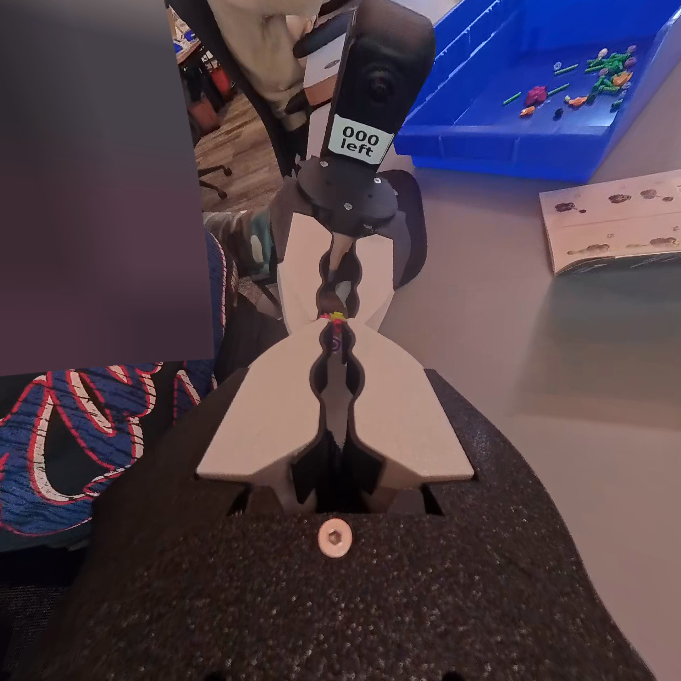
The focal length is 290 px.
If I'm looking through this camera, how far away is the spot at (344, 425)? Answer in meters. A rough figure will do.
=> 0.22 m.
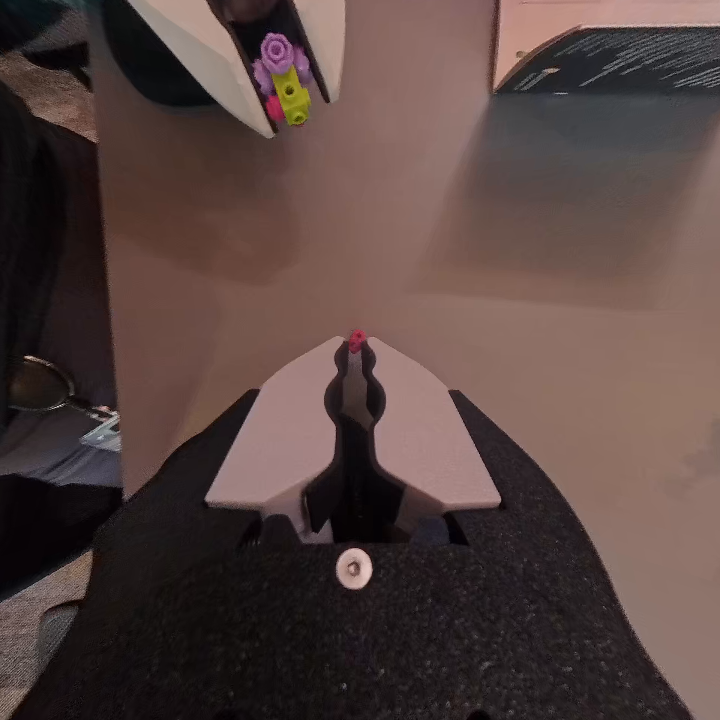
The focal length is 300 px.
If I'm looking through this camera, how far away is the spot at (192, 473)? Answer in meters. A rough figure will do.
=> 0.07 m.
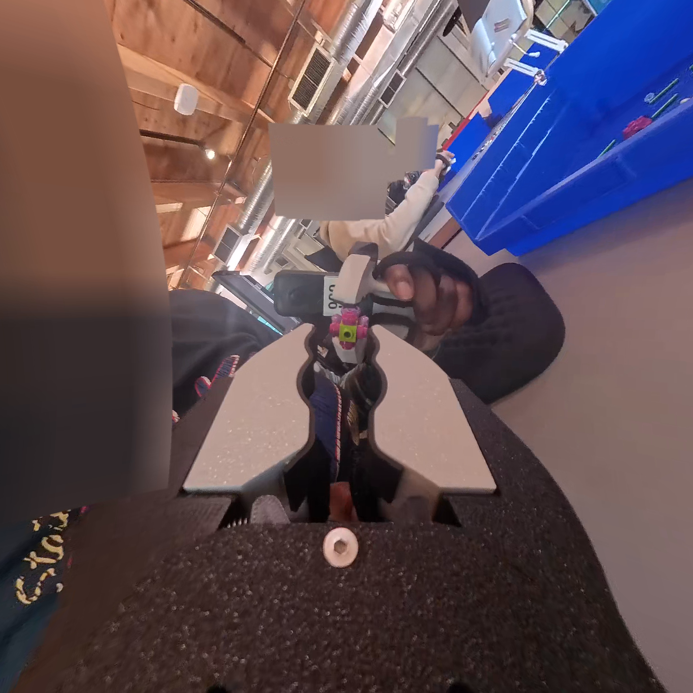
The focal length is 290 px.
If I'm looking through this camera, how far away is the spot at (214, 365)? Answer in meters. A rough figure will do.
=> 0.26 m.
